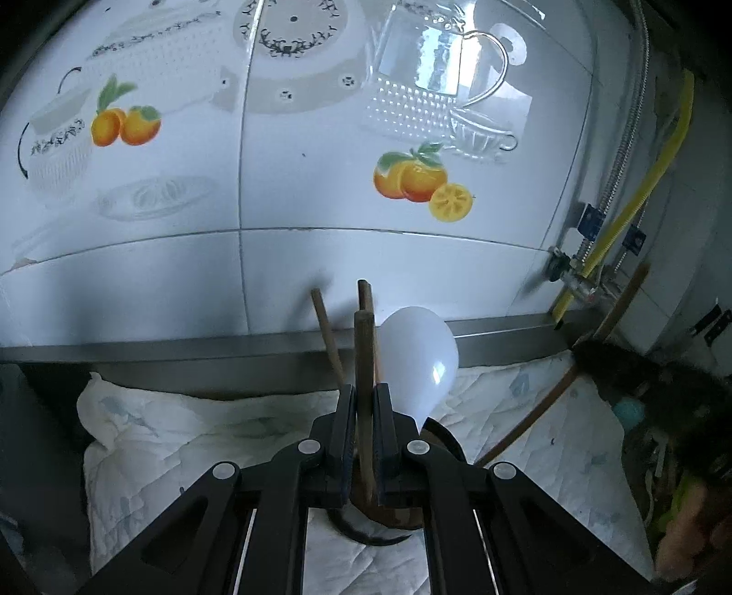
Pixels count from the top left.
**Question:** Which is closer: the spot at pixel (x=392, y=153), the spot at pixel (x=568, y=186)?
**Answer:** The spot at pixel (x=392, y=153).

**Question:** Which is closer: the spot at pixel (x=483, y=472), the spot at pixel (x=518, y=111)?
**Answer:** The spot at pixel (x=483, y=472).

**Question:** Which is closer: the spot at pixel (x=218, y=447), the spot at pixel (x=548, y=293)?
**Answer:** The spot at pixel (x=218, y=447).

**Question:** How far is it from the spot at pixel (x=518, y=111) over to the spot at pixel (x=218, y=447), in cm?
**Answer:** 45.9 cm.

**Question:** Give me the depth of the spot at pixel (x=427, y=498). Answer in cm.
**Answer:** 6.6 cm.

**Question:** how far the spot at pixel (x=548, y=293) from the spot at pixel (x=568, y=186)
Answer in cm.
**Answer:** 17.6 cm.

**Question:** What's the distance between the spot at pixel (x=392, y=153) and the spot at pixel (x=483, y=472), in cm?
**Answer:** 20.6 cm.

